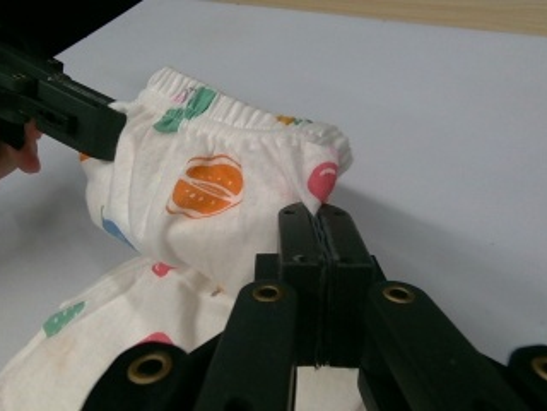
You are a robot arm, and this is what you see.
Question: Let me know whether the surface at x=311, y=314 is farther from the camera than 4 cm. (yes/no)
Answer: Yes.

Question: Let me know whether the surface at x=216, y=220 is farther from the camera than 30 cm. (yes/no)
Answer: No.

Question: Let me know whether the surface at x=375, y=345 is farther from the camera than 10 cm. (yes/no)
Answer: No.

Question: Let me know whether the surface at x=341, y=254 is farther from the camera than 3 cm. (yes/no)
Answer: Yes.

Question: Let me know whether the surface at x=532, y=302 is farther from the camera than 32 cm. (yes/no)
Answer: No.

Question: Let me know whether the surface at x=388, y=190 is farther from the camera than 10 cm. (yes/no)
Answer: Yes.

